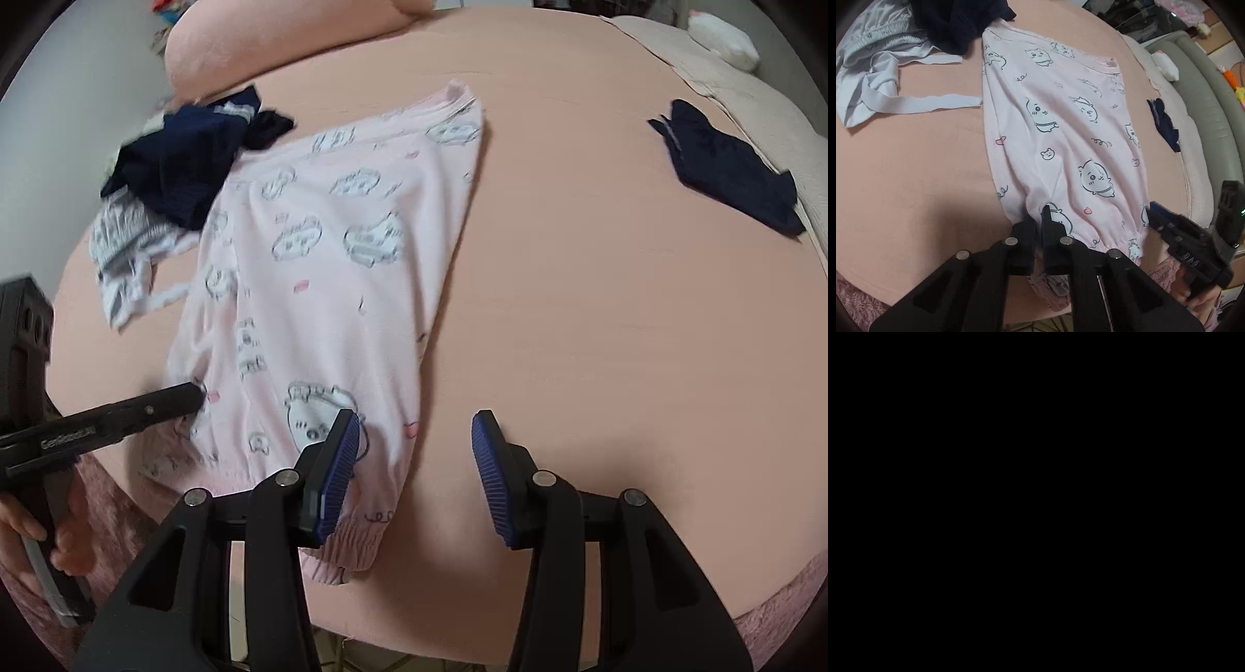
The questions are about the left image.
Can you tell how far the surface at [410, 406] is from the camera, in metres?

It's roughly 0.133 meters from the lens.

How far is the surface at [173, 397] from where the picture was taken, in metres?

Around 0.143 meters.

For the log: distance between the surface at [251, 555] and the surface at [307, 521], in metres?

The distance is about 0.018 meters.

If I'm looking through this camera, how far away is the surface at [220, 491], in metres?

The camera is 0.143 meters from the surface at [220, 491].

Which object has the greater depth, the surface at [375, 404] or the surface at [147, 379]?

It's the surface at [147, 379].

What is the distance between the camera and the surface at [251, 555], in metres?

It's roughly 0.050 meters from the lens.

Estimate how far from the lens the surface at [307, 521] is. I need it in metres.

It's roughly 0.066 meters from the lens.

